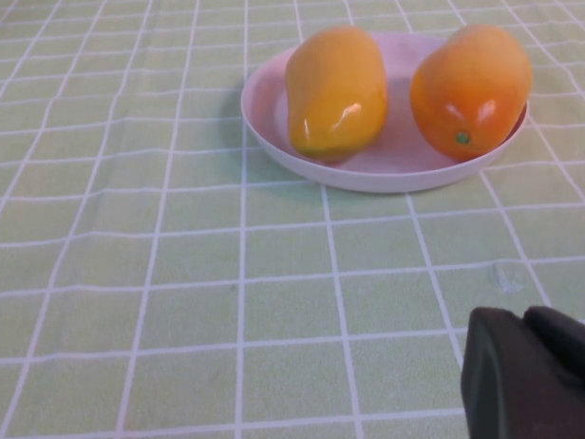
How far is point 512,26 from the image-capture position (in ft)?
1.652

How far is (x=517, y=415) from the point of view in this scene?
7.1 cm

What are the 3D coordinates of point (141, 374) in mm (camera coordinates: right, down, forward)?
(-67, 69, 255)

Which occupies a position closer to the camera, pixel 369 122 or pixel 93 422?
pixel 93 422

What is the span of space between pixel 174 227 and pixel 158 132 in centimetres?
10.4

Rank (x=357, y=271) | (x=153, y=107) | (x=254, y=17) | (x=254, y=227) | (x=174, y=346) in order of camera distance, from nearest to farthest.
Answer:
(x=174, y=346) → (x=357, y=271) → (x=254, y=227) → (x=153, y=107) → (x=254, y=17)

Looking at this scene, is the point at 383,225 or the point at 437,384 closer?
the point at 437,384

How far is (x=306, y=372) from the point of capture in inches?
9.87

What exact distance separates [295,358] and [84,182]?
192 mm

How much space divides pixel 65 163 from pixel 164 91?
0.106 metres

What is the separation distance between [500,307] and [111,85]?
1.118 feet

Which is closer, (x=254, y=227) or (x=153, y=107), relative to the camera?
(x=254, y=227)

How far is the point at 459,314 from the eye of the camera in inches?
10.66

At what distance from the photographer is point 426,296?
0.918 feet

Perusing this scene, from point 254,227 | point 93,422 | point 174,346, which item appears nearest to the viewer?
point 93,422

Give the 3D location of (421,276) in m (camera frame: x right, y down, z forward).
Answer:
(0.065, 0.029, 0.290)

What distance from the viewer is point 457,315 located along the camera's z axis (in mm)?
270

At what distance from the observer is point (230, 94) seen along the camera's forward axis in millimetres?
441

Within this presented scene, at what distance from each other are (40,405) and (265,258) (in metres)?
0.125

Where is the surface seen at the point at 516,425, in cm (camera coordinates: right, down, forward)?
(2.7, 2.5, 6.9)

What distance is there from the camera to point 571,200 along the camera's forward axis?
32.7cm

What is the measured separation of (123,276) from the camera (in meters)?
0.302

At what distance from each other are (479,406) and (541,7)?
0.522 meters
